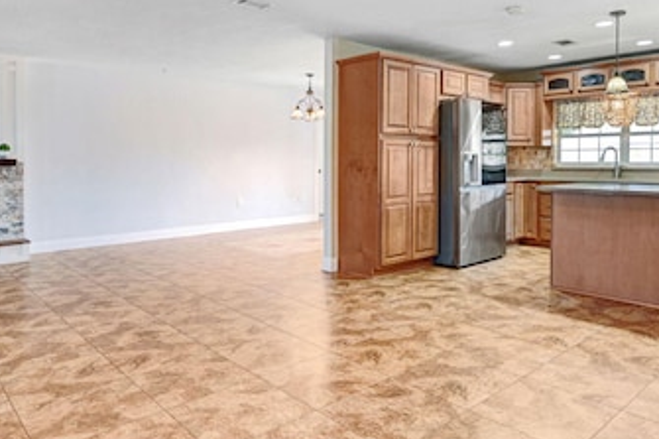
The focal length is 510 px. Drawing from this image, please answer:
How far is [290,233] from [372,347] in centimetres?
525

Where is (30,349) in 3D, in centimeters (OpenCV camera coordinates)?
(-198, 84, 354)

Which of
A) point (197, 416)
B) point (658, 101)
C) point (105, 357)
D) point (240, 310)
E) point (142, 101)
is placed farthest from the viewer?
point (142, 101)

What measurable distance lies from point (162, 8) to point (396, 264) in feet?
11.5

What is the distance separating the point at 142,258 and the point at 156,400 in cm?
409

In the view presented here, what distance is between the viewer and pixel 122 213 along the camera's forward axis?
778 centimetres

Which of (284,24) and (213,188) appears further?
(213,188)

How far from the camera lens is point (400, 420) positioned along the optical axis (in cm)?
253

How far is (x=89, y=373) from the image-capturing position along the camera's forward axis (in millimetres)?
3138

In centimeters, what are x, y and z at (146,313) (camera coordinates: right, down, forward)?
(-148, 74, 428)

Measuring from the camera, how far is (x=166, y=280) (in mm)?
5408

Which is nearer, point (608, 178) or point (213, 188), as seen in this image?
point (608, 178)

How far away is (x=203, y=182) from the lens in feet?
28.1

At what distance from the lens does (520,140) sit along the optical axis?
7304 millimetres

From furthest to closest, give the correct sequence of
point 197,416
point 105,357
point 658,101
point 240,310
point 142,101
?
point 142,101
point 658,101
point 240,310
point 105,357
point 197,416

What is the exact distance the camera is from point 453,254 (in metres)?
5.86

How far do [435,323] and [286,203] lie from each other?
245 inches

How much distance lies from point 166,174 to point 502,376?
21.3 ft

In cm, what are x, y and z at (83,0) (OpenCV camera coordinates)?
(-207, -185, 413)

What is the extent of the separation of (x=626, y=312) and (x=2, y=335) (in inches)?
188

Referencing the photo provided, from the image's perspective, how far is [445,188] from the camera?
590 cm

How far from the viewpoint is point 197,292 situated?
16.2ft

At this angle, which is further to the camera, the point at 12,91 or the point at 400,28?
the point at 12,91
